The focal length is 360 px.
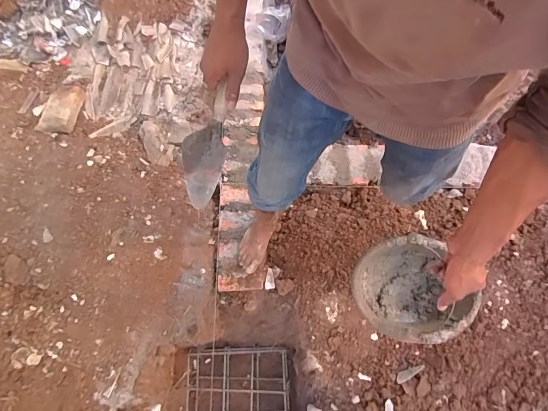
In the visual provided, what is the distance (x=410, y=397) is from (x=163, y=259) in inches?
33.82

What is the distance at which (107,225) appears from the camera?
1150 mm

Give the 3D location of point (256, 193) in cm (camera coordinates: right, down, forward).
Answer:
(-4.1, -2.8, 84.4)

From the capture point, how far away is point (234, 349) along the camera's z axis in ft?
4.577

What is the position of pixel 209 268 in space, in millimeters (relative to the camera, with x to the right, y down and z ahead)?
(-225, 220, 1255)

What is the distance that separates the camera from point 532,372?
1041mm

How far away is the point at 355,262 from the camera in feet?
3.906

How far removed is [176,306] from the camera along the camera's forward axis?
113.3 centimetres

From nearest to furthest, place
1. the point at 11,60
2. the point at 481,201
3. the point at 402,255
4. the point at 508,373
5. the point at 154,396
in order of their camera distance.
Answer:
the point at 481,201 → the point at 402,255 → the point at 508,373 → the point at 154,396 → the point at 11,60

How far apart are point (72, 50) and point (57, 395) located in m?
1.233

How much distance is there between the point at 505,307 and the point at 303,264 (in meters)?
0.626

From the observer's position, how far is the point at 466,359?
1.059 metres

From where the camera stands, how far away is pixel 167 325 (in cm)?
111.6

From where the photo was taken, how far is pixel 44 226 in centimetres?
108.6

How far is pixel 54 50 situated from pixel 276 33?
0.893 meters

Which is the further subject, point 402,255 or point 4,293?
point 4,293

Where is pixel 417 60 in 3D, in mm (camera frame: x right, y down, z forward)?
(129, -131, 319)

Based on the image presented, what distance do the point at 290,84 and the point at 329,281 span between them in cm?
75.3

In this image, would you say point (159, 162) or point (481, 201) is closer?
point (481, 201)

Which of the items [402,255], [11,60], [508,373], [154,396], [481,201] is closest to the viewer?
[481,201]

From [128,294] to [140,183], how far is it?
14.29 inches

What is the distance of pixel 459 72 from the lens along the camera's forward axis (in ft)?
0.990

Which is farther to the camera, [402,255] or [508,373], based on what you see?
[508,373]
